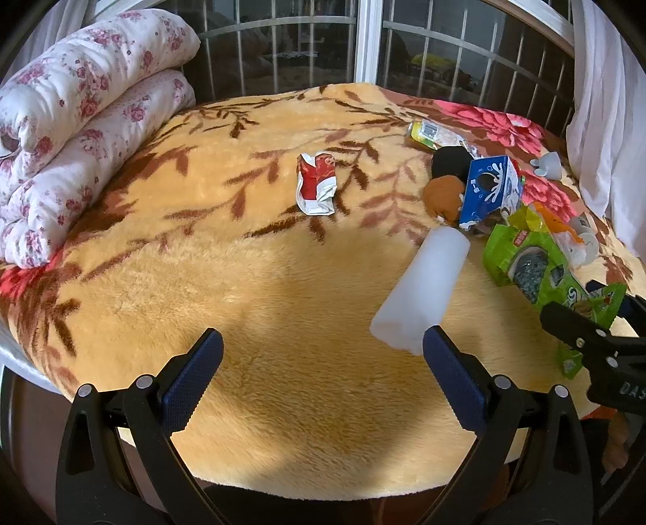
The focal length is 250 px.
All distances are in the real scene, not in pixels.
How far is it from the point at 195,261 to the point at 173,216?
87 millimetres

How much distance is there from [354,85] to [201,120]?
0.35 meters

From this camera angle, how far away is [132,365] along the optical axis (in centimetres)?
11.2

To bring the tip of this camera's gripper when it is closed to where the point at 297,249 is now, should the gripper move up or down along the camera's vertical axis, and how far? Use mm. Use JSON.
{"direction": "up", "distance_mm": 45}

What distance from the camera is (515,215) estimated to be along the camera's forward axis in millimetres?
141

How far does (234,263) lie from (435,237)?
0.15 m

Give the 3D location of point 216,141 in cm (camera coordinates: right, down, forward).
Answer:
(-16.0, -17.9, 31.1)

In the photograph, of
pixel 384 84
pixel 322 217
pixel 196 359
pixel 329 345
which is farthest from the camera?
pixel 384 84

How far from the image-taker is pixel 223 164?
278 millimetres

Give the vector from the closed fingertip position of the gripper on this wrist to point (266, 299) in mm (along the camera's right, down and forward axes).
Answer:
(-37, -12, 24)

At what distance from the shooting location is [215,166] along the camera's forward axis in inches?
10.84

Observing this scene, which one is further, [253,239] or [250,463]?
[253,239]

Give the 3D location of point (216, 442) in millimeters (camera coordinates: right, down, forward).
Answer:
(-58, 96, 98)

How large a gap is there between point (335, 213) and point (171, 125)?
0.41m

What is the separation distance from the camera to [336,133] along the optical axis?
1.121ft

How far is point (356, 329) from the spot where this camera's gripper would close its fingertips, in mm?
22

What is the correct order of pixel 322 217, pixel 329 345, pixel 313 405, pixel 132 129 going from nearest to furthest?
pixel 313 405 → pixel 329 345 → pixel 322 217 → pixel 132 129

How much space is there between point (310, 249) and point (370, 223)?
0.232 feet

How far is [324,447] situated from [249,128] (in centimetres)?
42.2

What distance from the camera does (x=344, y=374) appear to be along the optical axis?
12.3cm

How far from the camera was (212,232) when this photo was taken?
0.20 m

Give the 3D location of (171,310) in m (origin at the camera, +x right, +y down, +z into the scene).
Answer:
(-0.102, 0.032, 0.141)

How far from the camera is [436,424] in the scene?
10.4cm

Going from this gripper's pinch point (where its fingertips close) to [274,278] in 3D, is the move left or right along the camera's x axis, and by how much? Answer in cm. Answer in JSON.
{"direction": "left", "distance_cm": 3.4}

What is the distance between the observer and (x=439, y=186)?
23.2 cm

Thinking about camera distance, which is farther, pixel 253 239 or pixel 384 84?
pixel 384 84

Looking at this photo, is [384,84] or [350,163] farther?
[384,84]
